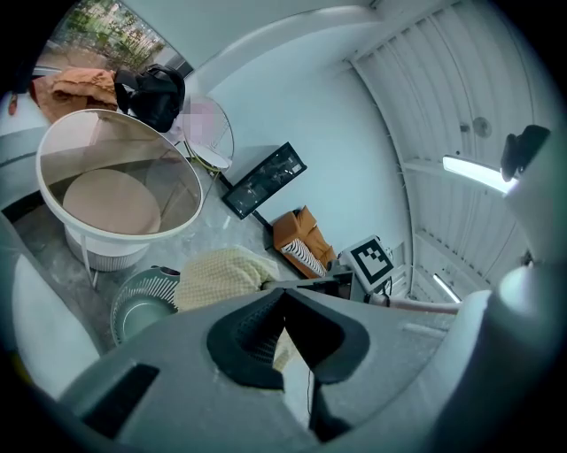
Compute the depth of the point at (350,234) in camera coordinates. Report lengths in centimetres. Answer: roughly 249.6 centimetres
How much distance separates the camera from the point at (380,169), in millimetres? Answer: roughly 2002 millimetres
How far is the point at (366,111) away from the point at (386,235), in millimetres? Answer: roughly 2610 millimetres
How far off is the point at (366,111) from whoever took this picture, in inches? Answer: roughly 61.7 inches
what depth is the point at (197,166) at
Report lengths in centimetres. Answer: roughly 148.8 centimetres
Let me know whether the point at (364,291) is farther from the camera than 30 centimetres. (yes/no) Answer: no
